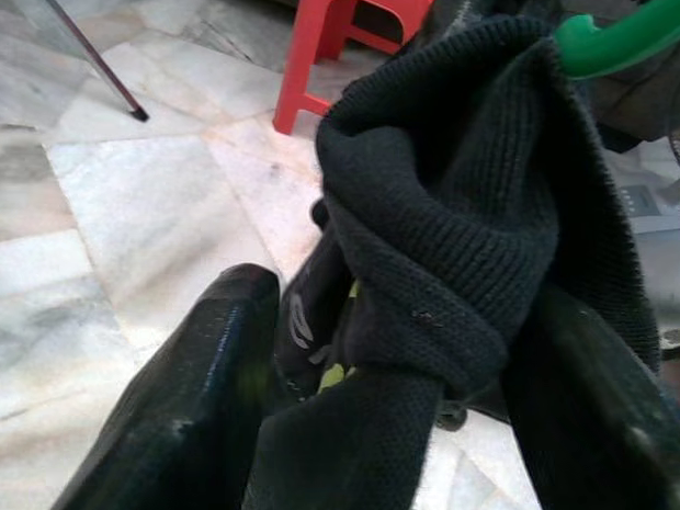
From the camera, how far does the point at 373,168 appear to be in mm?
76

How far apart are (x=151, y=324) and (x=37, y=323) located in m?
0.191

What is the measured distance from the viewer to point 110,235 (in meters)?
0.898

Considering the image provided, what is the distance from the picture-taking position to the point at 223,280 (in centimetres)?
8.6

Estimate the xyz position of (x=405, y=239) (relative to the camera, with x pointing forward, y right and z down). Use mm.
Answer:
(68, 10, -2)

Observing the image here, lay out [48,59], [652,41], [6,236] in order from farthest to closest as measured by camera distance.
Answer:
[48,59] → [6,236] → [652,41]

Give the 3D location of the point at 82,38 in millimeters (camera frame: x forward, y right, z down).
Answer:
(915, -528, -444)

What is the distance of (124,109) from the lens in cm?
105.3

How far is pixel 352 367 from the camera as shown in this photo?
0.243 feet

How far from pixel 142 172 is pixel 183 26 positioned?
52.1cm

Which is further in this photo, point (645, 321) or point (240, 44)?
point (240, 44)

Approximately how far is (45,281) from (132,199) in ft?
0.756

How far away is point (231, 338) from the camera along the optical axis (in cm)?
6.6

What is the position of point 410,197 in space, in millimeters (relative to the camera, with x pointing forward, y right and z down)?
(71, 11, -9)

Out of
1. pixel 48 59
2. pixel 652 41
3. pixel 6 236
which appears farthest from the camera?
pixel 48 59

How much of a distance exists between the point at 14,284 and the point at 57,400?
9.47 inches

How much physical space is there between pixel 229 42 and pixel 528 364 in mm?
1371

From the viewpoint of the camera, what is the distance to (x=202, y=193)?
98.8 centimetres

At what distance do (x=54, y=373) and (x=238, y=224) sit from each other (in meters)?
0.436

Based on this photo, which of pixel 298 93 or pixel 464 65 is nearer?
pixel 464 65

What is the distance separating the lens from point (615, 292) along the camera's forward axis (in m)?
0.078

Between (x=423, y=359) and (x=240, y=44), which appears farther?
(x=240, y=44)

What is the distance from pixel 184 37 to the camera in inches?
47.86
